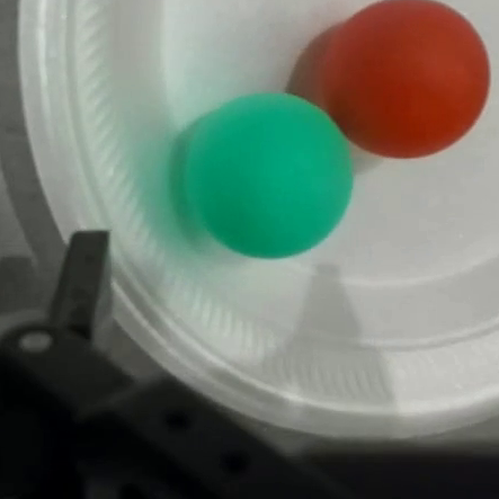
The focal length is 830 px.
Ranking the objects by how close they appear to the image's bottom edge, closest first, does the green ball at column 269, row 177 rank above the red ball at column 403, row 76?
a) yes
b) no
a)
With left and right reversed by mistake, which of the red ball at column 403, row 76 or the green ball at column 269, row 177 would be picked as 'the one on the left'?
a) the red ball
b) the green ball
a)
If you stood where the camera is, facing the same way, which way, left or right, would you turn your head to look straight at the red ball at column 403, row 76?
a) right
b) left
a)
